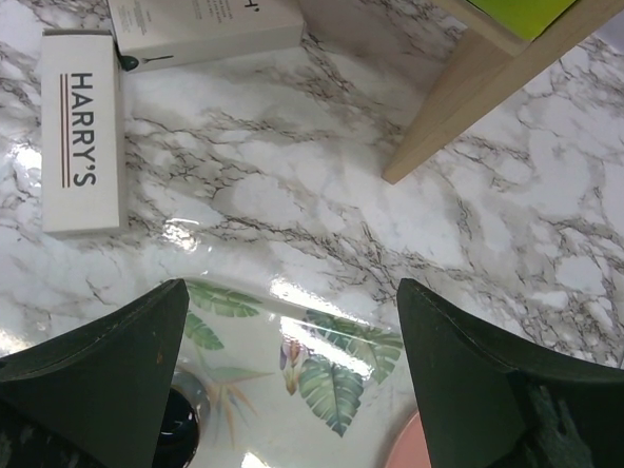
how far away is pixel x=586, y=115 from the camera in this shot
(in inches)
18.1 inches

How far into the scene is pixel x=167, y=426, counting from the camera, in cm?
25.9 centimetres

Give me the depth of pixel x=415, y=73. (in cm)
43.0 centimetres

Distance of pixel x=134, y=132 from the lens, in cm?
36.9 centimetres

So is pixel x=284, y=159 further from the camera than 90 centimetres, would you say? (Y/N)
N

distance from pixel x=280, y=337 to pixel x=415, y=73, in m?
0.299 metres

